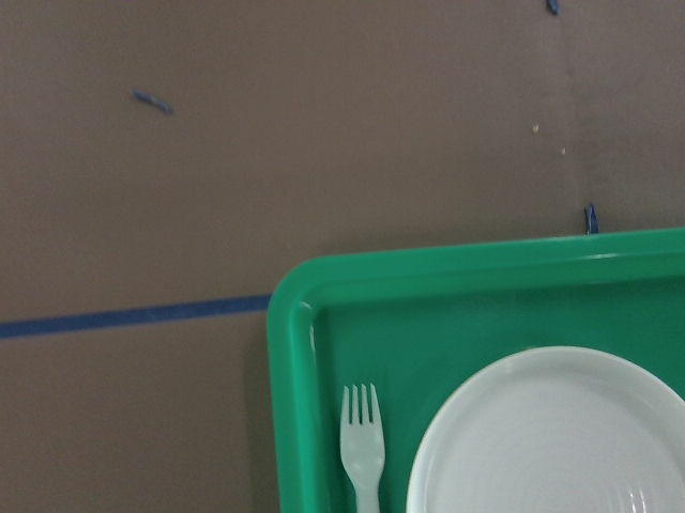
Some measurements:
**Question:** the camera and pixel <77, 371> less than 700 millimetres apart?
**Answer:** yes

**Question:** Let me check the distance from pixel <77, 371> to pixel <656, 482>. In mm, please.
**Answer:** about 354 millimetres

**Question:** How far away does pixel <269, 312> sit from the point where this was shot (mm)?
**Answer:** about 281 millimetres

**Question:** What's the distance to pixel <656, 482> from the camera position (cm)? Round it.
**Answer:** about 29 centimetres

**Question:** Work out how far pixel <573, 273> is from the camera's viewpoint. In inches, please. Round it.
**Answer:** about 12 inches

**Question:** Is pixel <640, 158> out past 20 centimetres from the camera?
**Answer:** yes

